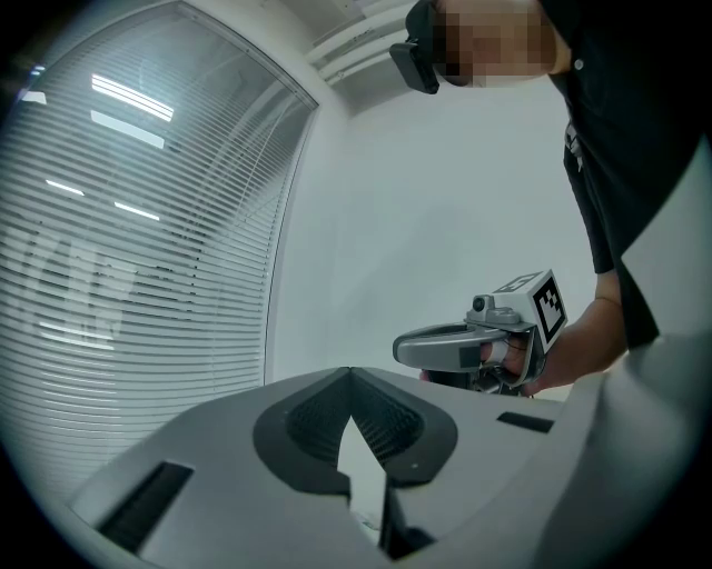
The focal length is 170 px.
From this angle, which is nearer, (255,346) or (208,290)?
(208,290)

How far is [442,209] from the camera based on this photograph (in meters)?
0.604

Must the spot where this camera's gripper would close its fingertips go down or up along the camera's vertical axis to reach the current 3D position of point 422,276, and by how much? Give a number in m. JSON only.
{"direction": "up", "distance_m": 0.084}

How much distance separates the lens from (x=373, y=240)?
72.3 cm

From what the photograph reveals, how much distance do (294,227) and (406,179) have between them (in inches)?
22.16

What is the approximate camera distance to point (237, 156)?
430 millimetres

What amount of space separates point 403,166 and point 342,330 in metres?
0.854

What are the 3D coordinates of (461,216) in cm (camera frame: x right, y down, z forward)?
(40.7, -26.6, 56.5)

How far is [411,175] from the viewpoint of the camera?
27.46 inches

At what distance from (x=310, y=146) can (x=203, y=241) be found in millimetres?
730

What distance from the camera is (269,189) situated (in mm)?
558

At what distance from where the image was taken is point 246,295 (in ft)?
1.593

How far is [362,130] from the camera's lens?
3.105 feet

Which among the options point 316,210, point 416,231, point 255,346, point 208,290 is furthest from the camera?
point 316,210

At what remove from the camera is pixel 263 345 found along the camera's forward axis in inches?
20.28

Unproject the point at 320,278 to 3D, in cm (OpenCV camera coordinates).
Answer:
(-15.8, -2.7, 74.2)

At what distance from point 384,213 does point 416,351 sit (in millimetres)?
717

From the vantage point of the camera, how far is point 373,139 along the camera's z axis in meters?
0.871

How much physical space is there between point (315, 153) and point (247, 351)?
3.173ft

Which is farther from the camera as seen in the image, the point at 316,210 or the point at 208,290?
the point at 316,210

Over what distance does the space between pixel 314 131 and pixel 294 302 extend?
3.130ft

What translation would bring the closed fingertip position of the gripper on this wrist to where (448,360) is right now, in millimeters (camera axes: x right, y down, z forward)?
(61, 4, 0)

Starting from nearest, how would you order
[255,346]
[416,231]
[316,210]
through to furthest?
[255,346]
[416,231]
[316,210]

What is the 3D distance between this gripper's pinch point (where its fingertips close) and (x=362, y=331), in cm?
57.2

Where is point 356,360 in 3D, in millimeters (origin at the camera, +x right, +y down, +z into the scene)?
(1, 313, 651)

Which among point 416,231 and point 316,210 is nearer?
point 416,231

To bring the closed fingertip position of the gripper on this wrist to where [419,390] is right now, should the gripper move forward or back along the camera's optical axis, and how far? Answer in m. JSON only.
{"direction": "back", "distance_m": 0.039}
